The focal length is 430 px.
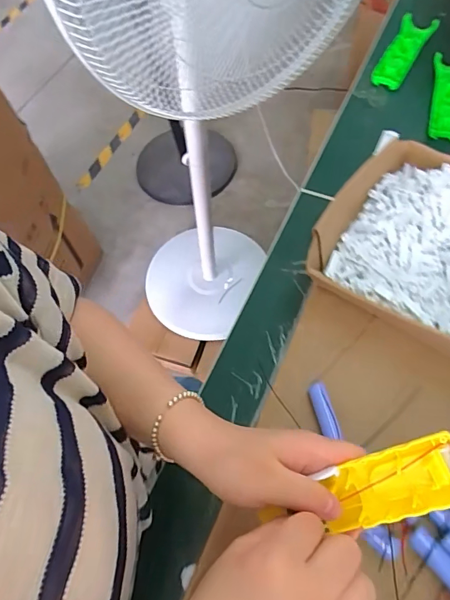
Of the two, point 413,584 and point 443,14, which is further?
point 443,14

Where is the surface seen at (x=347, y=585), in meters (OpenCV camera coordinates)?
(0.068, 0.155, 0.233)

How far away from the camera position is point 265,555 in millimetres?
231

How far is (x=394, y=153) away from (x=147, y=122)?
1264 mm

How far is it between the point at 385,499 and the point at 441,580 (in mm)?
122

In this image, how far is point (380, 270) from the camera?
1.494ft

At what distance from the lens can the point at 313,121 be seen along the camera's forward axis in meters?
1.459

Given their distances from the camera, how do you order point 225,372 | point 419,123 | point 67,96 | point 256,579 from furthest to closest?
point 67,96, point 419,123, point 225,372, point 256,579

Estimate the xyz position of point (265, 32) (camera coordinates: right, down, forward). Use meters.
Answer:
(0.047, -0.300, 0.469)

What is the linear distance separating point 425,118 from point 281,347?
0.422 metres

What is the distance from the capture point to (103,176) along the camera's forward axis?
1.573 metres

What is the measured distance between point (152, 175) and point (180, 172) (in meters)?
0.124

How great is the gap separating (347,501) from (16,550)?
19.6 centimetres

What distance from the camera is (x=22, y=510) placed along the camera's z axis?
21.8 cm

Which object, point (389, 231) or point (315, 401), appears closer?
point (315, 401)

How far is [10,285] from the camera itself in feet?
0.888

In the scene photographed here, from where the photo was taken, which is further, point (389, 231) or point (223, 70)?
point (223, 70)

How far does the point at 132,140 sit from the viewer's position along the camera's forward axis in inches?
62.00

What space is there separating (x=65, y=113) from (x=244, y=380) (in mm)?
1725

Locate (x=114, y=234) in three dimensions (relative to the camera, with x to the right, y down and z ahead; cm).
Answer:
(-36.6, -22.2, 145.0)

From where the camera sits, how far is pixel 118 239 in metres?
1.433

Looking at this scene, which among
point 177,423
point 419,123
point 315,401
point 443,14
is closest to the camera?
point 177,423

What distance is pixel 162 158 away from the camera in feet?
4.955
